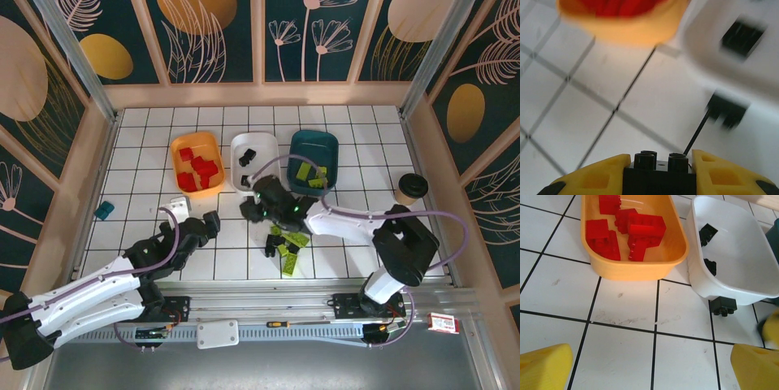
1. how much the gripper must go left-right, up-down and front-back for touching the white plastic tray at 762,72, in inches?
right by 4.3; up by 0.5; forward by 4.2
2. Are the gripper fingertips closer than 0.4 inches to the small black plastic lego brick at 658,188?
No.
